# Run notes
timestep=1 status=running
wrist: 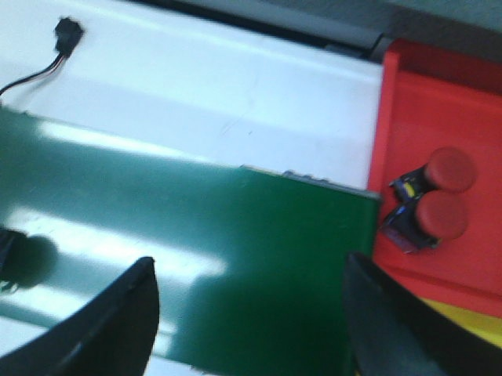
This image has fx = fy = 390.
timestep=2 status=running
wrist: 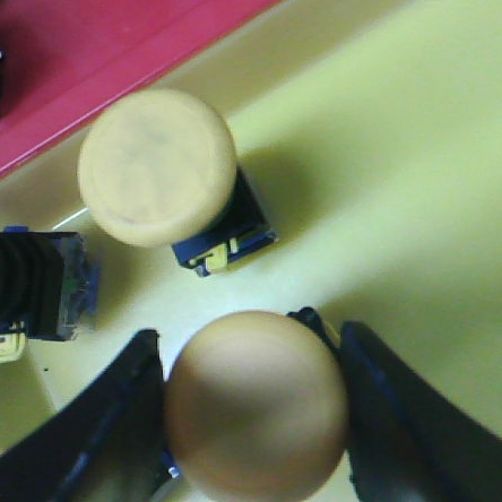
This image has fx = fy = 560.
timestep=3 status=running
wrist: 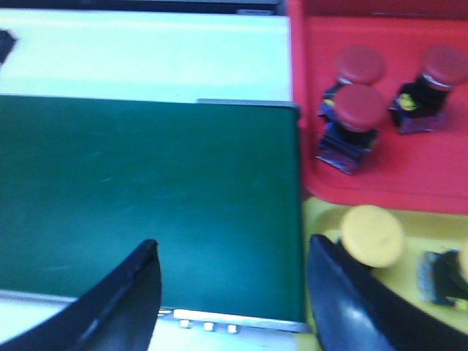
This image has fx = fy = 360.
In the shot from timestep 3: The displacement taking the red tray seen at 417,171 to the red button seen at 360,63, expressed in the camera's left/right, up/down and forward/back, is 2.5 inches to the left, 3.3 inches up and 1.6 inches back.
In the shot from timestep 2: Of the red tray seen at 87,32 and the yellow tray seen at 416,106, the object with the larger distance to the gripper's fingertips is the red tray.
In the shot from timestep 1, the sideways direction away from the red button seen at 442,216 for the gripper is left.
